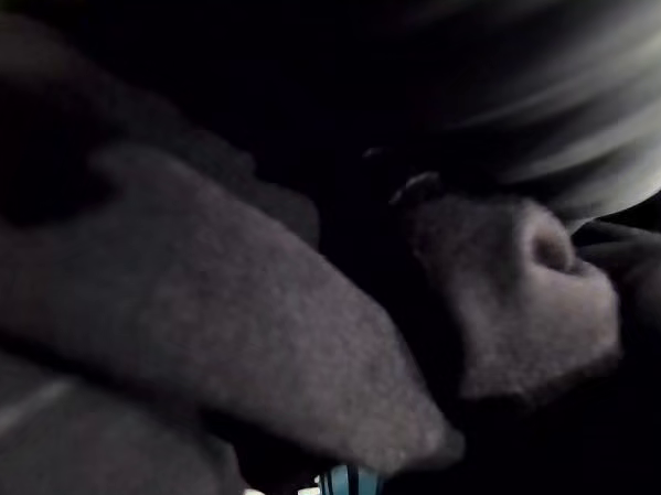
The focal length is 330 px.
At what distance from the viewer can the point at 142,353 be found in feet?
0.10

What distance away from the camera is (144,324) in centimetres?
3.2

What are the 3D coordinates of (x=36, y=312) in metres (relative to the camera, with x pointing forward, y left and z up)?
(0.032, 0.027, -0.006)

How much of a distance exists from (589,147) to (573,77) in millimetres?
16

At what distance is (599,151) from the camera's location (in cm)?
7.3

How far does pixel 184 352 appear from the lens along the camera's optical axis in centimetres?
3.2

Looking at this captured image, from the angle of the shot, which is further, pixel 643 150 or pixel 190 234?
pixel 643 150

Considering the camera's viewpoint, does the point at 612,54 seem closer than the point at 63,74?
No

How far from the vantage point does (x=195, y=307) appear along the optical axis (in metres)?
0.03

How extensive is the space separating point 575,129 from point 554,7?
2.4 centimetres

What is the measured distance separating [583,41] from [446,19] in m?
0.03

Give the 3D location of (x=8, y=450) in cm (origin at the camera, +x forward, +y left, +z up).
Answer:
(3.1, 3.0, -1.9)

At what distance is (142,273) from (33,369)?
0.60 inches

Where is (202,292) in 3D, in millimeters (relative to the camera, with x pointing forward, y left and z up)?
(35, 13, -5)

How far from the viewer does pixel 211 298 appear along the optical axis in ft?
0.11

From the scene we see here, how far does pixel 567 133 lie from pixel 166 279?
8.1cm

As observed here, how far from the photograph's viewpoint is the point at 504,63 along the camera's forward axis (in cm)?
6.4

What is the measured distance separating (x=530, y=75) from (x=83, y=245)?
0.249 ft

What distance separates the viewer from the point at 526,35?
62mm

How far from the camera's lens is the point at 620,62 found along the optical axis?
2.42 inches

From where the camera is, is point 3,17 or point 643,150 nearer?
point 3,17
